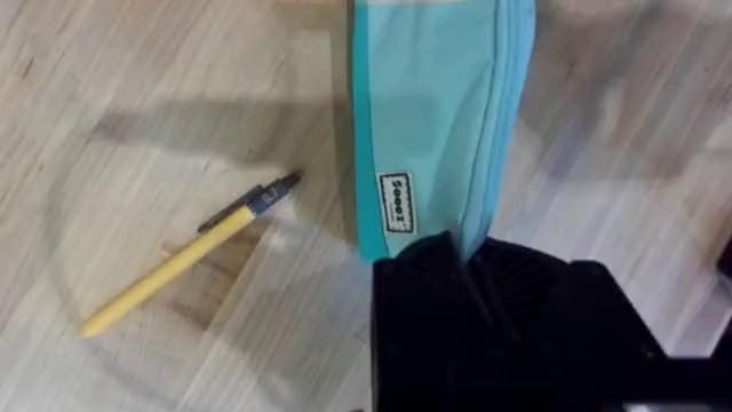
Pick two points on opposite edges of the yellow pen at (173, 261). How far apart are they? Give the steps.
Actual size ~ 14.6 cm
Opposite edges: (81, 329), (297, 171)
Size in the image = sqrt((297 - 81)**2 + (329 - 171)**2) = 268 px
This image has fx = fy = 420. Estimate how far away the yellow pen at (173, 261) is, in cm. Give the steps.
Distance from the camera = focal length * actual size / size in the image = 420 * 14.6 / 268 = 22.9 cm
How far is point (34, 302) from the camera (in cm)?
22.5
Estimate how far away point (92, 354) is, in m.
0.233
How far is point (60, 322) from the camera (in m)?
0.229
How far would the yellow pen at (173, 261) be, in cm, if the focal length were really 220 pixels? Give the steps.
Distance from the camera = focal length * actual size / size in the image = 220 * 14.6 / 268 = 12.0 cm
